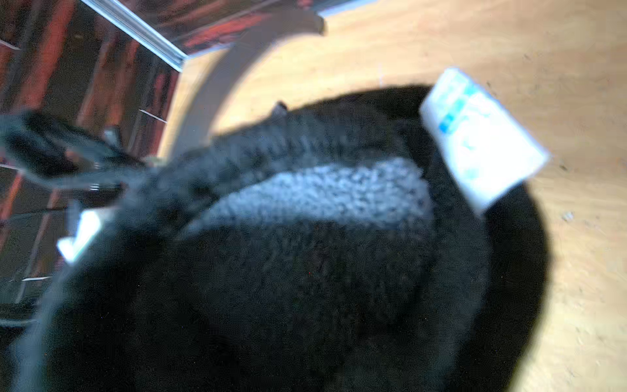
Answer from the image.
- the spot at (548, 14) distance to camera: 27.4 centimetres.
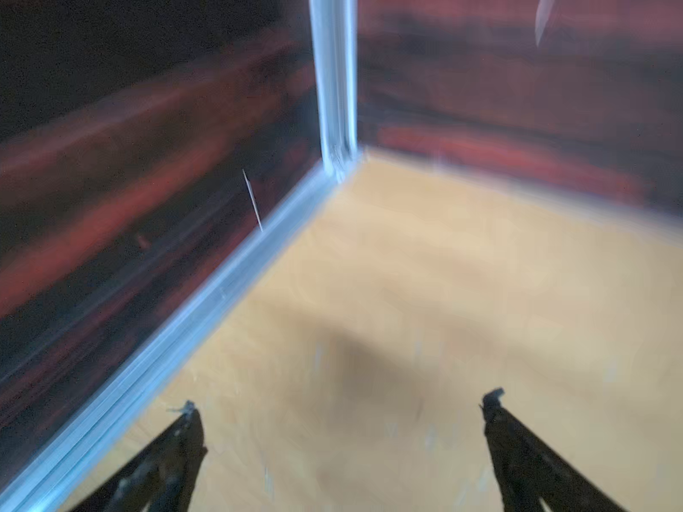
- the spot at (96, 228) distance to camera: 23.5 centimetres.
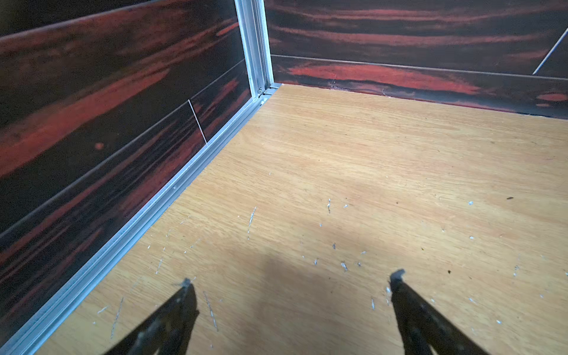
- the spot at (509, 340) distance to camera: 14.0 centimetres.
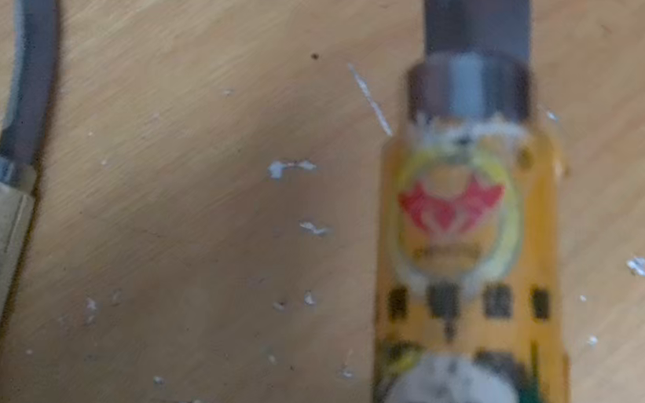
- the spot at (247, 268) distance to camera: 19.5 centimetres.
